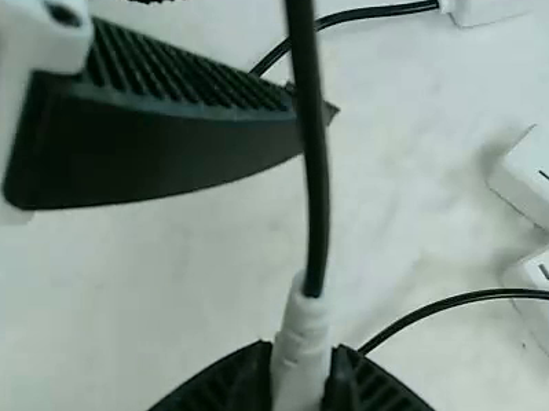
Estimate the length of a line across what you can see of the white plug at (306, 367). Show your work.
Physical size ≈ 1.2 cm
Edge pixels: (269, 366), (328, 369)
Apparent size = sqrt((328 - 269)^2 + (369 - 366)^2) = 59 px
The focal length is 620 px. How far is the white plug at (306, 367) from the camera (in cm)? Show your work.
Distance from the camera = focal length * physical size / apparent size = 620 * 1.2 / 59 = 12.6 cm
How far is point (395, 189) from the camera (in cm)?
28.0
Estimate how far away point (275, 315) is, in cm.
25.7
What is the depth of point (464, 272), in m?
0.268
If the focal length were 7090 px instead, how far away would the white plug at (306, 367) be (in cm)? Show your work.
Distance from the camera = focal length * physical size / apparent size = 7090 * 1.2 / 59 = 144.2 cm
